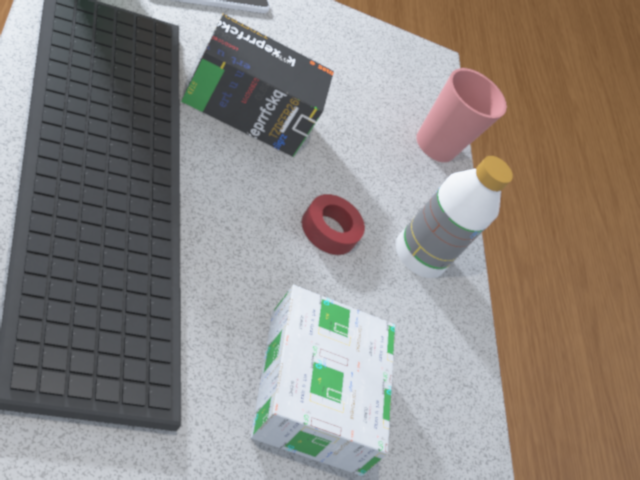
The camera is separated from the keyboard seen at <98, 224> by 73 cm.
The cup seen at <458, 118> appears at a camera distance of 96 cm.
The nearer to the camera, of the bottle seen at <453, 218> and the spot at pixel <389, 4>, is the bottle seen at <453, 218>.
The z-distance from the camera to the spot at pixel <575, 257> is 218 cm.
Between the keyboard seen at <98, 224> and the bottle seen at <453, 218>, the distance is 31 cm.
Measured from the camera, the spot at pixel <352, 345> is 74 cm away.
Looking through the camera, the spot at pixel <102, 12> is about 88 cm away.
